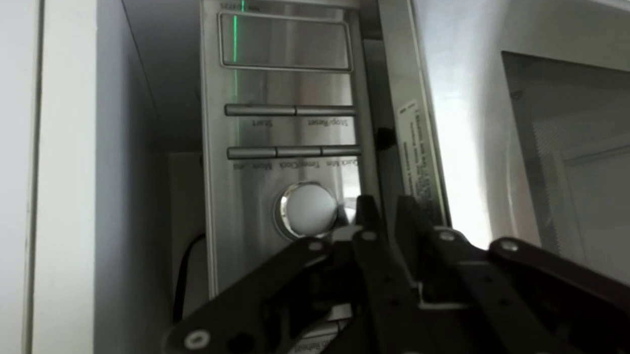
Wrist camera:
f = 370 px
<question>The round knob seen at (310, 209) is how far from the camera in m? Digits only.</question>
<answer>0.169</answer>
<question>Need the camera-distance difference: the cabinet wall seen at (130, 238) minus the microwave door seen at (462, 131). Report lengths in m. Digits only.</question>
<answer>0.041</answer>
<question>How far away does the buttons seen at (297, 152) sit from the point where this was shot in m? Digits only.</question>
<answer>0.184</answer>
<question>Quick one: depth of the control panel seen at (282, 86) in m? Digits only.</question>
<answer>0.189</answer>
<question>Can you tell how far point (59, 262) is from the camera in m? Digits only.</question>
<answer>0.139</answer>
<question>Along the viewing direction, how far away is point (138, 225) in m? Digits only.</question>
<answer>0.239</answer>
<question>Which is nearer to us in this shot, point (511, 257) or point (373, 286)?</question>
<answer>point (373, 286)</answer>
